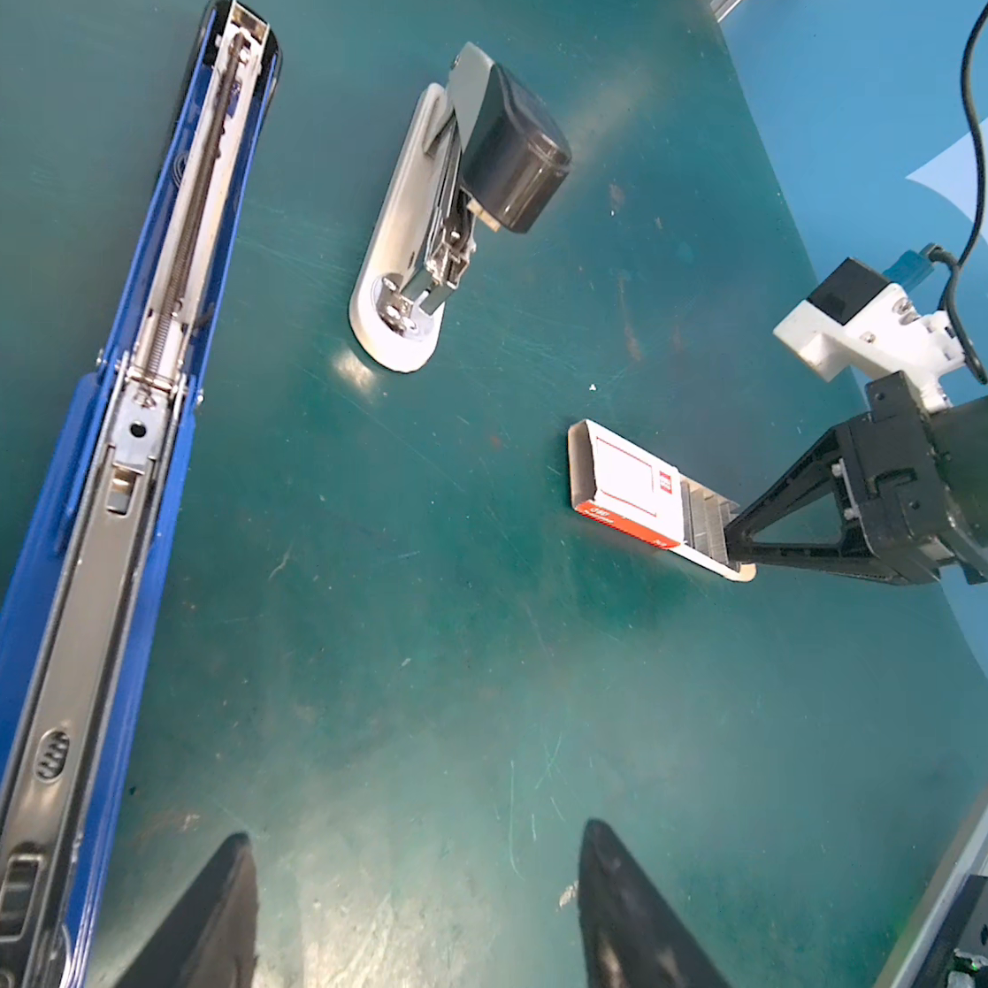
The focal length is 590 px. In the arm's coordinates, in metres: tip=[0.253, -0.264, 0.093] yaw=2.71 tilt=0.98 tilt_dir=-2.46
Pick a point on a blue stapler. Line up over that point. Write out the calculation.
Blue stapler: at (128, 478)
Where the gripper would land: (238, 816)
Offset right in the image ≈ -0.042 m
Offset up in the image ≈ 0.070 m
Image right, in the arm's axes = (cos(yaw), sin(yaw)) = (cos(2.71), sin(2.71)) = (-0.908, 0.418)
Image up, in the arm's axes = (-sin(yaw), cos(yaw)) = (-0.418, -0.908)
Move = offset right × image right + offset up × image up = -0.042 × (-0.908, 0.418) + 0.070 × (-0.418, -0.908) = (0.009, -0.081) m
Target = tip + move = (0.253, -0.264) + (0.009, -0.081) = (0.262, -0.345) m
Distance to move = √(0.009² + (-0.081)²) = 0.081 m
Lined up before moving (within 0.02 m)? 0.081 ≥ 0.02, so no
